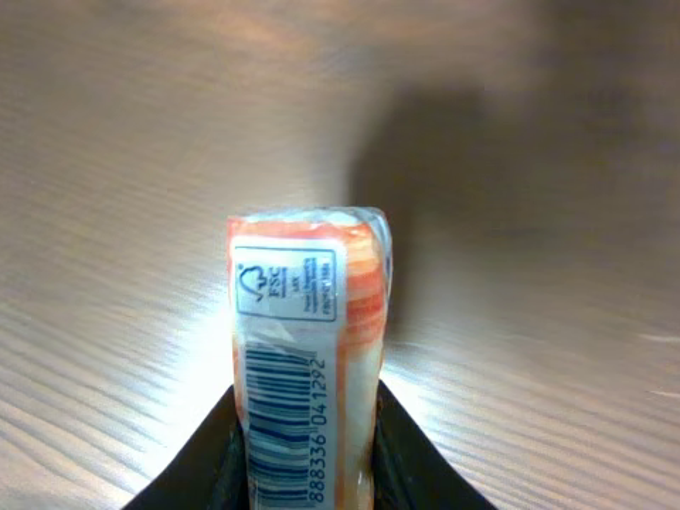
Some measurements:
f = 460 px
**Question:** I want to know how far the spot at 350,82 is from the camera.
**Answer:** About 14.8 cm from the camera.

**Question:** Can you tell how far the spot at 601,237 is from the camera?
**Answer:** Close to 14.5 cm.

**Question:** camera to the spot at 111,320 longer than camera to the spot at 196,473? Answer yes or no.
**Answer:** yes

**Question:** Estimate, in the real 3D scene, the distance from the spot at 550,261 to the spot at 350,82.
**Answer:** About 8.4 cm.

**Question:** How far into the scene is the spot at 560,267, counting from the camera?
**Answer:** Roughly 14.8 cm.

